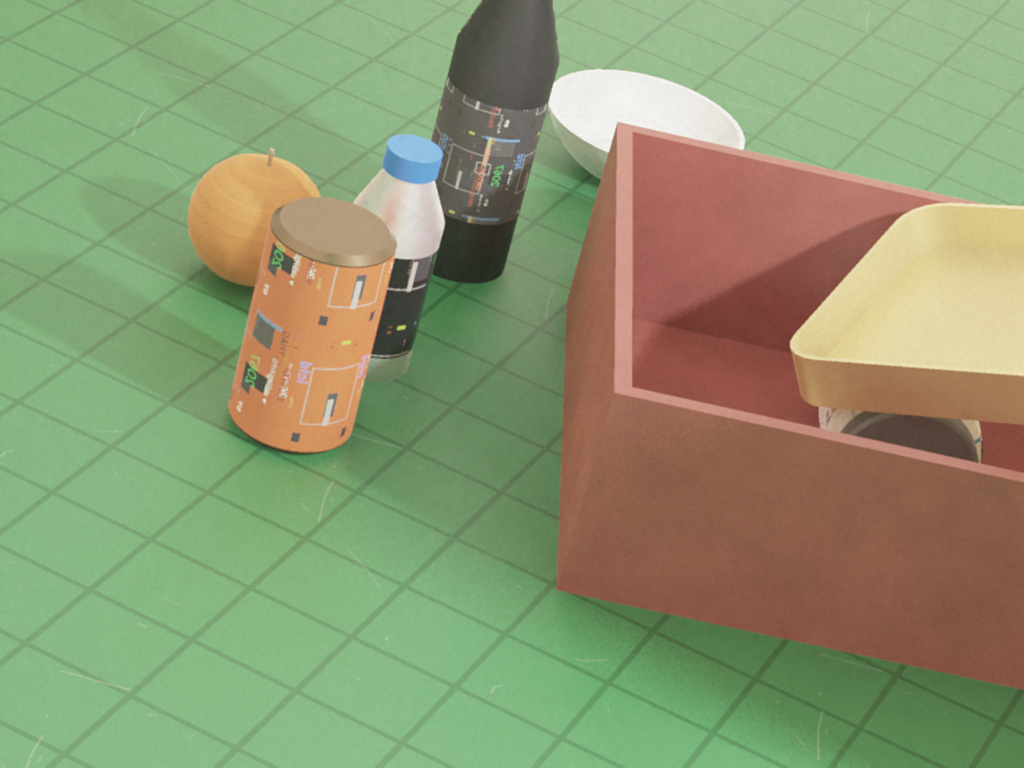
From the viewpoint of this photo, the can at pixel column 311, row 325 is 5.6 feet away.
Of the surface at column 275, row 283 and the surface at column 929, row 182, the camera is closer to the surface at column 275, row 283.
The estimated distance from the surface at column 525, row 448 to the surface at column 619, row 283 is 0.4 feet.
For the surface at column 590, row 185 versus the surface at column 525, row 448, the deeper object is the surface at column 590, row 185.
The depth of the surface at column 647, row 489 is 5.4 feet.
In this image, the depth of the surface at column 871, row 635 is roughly 5.6 feet.
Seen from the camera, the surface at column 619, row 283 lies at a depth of 5.7 feet.
